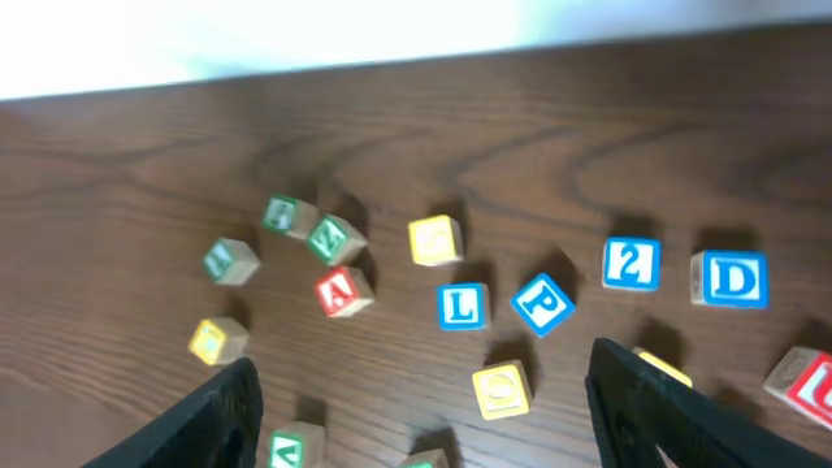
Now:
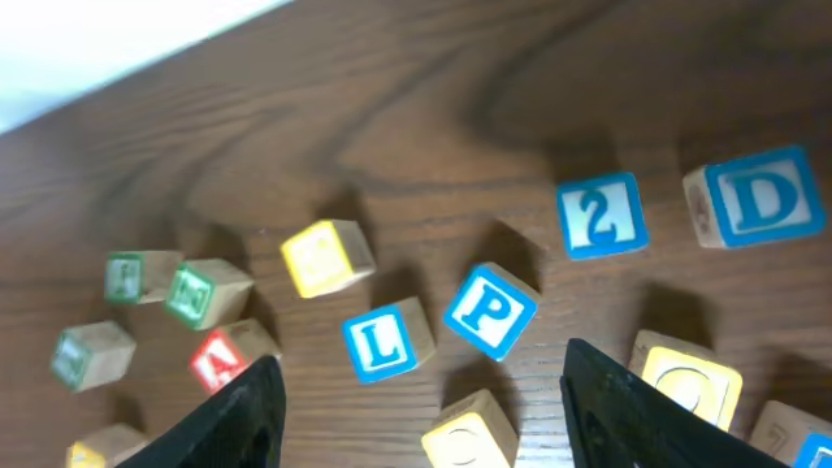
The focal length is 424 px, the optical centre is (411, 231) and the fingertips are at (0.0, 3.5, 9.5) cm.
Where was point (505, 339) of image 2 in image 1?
[548, 324]
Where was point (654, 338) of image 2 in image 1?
[646, 354]
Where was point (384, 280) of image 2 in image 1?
[466, 267]
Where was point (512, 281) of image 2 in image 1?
[561, 290]
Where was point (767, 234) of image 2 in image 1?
[732, 301]
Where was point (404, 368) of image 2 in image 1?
[474, 326]
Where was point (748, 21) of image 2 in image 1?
[762, 168]
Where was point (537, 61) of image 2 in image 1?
[616, 152]
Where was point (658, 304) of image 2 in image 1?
[653, 333]
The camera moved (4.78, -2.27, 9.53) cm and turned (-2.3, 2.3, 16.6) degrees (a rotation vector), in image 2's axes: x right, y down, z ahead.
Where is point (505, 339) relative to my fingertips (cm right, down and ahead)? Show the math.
In image 1: (548, 324)
Lens distortion: small
Without the rotation = (548, 324) rotated by (2.3, -2.3, -16.6) degrees = (547, 266)
Disparity in y = 266 - 339 = -73 px
Pixels from centre = 266 - 231 = 35 px
Depth = (focal length × move down - pixels from centre × move ahead) / disparity = (424 × (-2.27) - 35 × 9.53) / (-73) = (-962.48 - 333.55) / (-73) = -1296.03 / (-73) = 17.8 cm
Right of the camera = (x - centre x) × depth / focal length = (505 - 411) × 17.8 / 424 = 3.9 cm
Down from the camera = (y - centre y) × depth / focal length = (339 - 231) × 17.8 / 424 = 4.5 cm
From the fingertips = (right, down, depth) - fingertips = (3.9, 4.5, 17.8) - (0.0, 3.5, 9.5) = (3.9, 1.0, 8.3) cm
Would closing now pinch that exact spot? no
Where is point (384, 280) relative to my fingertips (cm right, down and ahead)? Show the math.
In image 1: (466, 267)
Lens distortion: small
Without the rotation = (466, 267) rotated by (2.3, -2.3, -16.6) degrees = (454, 235)
Disparity in x = 454 - 384 = 70 px
Pixels from centre = 454 - 411 = 43 px
Depth = (focal length × move right - pixels from centre × move ahead) / disparity = (424 × 4.78 - 43 × 9.53) / 70 = (2026.72 - 409.79) / 70 = 1616.93 / 70 = 23.1 cm
Right of the camera = (x - centre x) × depth / focal length = (384 - 411) × 23.1 / 424 = -1.5 cm
Down from the camera = (y - centre y) × depth / focal length = (280 - 231) × 23.1 / 424 = 2.7 cm
From the fingertips = (right, down, depth) - fingertips = (-1.5, 2.7, 23.1) - (0.0, 3.5, 9.5) = (-1.5, -0.8, 13.6) cm
Would closing now pinch that exact spot? no
